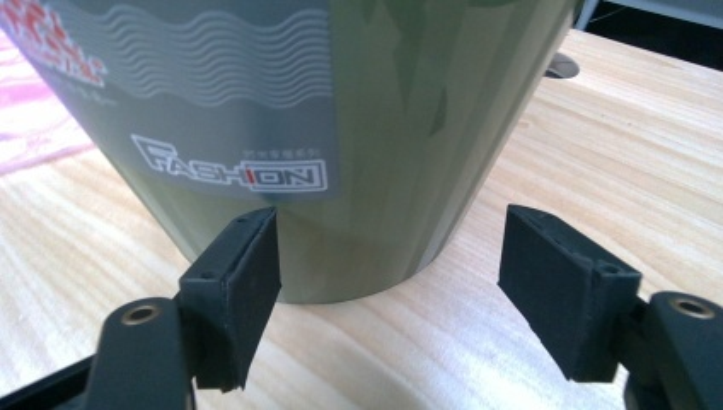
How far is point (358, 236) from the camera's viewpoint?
121 millimetres

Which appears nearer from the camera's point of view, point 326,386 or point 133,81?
point 133,81

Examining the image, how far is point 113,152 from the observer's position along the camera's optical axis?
0.10 m

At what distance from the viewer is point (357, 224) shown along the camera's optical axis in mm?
115

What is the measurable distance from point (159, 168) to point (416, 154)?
0.229ft

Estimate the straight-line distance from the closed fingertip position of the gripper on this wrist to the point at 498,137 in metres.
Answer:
0.04

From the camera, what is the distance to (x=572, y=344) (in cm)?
7.2

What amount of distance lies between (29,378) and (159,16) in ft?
0.46

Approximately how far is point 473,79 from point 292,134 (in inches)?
1.72

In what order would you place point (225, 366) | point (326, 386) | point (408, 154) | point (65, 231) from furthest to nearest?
1. point (65, 231)
2. point (326, 386)
3. point (408, 154)
4. point (225, 366)

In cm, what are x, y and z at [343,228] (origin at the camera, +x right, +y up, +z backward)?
(-0.5, -0.7, -11.3)

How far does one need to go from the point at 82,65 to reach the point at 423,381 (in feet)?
0.46

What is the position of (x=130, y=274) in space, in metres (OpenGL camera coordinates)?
(-0.100, -0.030, -0.160)

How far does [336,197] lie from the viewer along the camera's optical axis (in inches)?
4.01

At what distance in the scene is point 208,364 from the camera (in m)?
0.07

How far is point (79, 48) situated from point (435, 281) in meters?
0.14

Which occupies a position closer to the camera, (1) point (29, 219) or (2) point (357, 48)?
(2) point (357, 48)

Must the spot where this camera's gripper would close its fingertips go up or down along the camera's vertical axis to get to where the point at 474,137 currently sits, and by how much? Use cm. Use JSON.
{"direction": "up", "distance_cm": 2.7}

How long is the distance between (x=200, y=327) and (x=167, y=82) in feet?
0.17

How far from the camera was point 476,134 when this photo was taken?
10.3 centimetres

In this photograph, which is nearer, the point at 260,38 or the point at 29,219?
the point at 260,38

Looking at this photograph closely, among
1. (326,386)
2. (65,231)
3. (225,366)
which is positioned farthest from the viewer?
(65,231)

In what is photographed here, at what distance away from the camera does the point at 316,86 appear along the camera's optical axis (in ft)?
0.25

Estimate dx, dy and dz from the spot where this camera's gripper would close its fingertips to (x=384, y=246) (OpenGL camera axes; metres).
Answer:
(0.000, -0.006, -0.017)

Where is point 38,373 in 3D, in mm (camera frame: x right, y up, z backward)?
(-116, -60, -133)

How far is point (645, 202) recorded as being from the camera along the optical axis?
20.3 cm

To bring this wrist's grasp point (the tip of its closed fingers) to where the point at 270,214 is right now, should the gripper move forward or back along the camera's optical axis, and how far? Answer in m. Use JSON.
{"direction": "back", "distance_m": 0.025}
